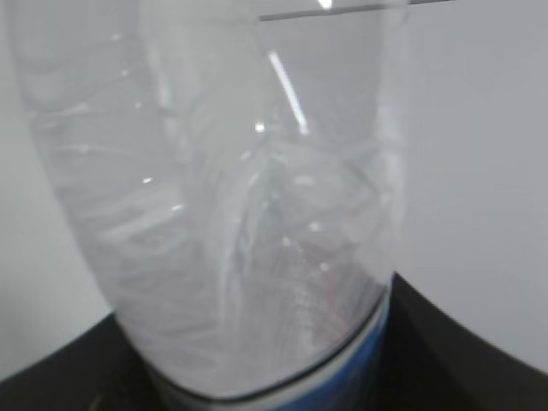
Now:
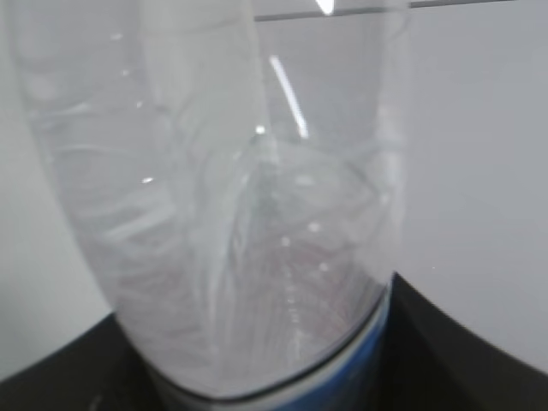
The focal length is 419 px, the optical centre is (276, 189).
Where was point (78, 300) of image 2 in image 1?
[83, 303]
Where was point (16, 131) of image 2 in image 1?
[18, 136]
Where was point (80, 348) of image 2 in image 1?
on the gripper
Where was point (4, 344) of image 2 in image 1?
[9, 348]
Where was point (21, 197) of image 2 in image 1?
[24, 201]
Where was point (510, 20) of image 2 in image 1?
[511, 14]
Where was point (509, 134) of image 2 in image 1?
[512, 130]
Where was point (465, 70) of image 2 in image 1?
[466, 66]
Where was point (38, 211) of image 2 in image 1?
[42, 216]
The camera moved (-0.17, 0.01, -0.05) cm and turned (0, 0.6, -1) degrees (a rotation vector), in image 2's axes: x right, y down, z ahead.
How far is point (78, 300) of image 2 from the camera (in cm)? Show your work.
Same point in image 1: (83, 303)
Lens distortion: small
Without the rotation = (83, 303) rotated by (0, -0.6, 1) degrees = (76, 300)
Shift in x = 76 - 78 = -2 px, too small to triangulate
Estimated depth ≈ 27.9 cm
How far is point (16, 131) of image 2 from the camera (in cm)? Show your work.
Same point in image 1: (18, 136)
Lens distortion: small
Without the rotation = (18, 136) rotated by (0, -0.6, 1) degrees = (13, 131)
Shift in x = 13 - 16 = -3 px, too small to triangulate
Estimated depth ≈ 23.8 cm
